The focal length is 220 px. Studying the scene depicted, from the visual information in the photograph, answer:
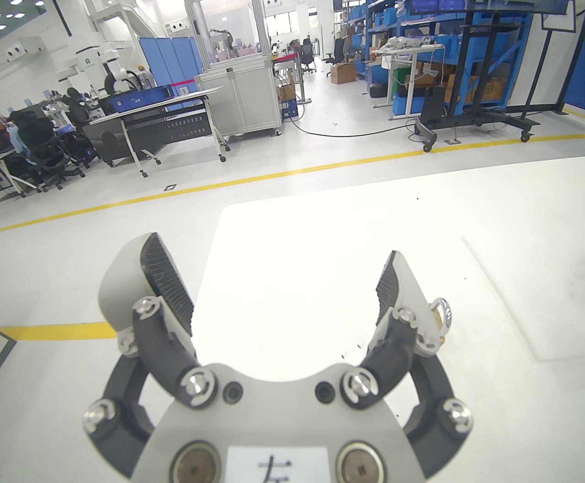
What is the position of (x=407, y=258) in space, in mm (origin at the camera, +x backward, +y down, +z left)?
(-332, 26, -191)

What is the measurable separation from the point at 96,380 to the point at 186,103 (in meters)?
2.71

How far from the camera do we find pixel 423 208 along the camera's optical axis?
1.323 ft

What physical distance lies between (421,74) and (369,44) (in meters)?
3.03

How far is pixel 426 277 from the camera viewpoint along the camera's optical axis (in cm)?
30.5

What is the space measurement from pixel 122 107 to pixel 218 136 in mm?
1049

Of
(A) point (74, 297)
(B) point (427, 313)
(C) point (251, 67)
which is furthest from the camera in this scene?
(C) point (251, 67)

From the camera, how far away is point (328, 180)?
6.377 feet

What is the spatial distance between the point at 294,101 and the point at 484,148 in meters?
2.72

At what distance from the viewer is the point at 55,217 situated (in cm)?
239.3

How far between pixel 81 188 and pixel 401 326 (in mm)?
4037

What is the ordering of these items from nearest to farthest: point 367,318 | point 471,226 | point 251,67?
point 367,318
point 471,226
point 251,67

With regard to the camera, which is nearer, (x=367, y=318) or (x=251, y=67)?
(x=367, y=318)

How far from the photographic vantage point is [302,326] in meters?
0.29

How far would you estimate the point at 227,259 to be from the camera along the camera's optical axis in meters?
0.39

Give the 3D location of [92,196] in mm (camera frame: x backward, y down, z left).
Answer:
(-2591, -557, 2376)

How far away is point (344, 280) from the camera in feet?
1.06

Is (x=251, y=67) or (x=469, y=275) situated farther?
(x=251, y=67)

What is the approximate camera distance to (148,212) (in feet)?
6.75

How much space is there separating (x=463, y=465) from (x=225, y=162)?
282.8 cm

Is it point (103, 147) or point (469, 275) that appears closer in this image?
point (469, 275)

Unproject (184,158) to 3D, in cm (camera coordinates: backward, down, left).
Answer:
(-294.8, -113.5, 136.4)

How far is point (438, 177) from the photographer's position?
46.2 centimetres
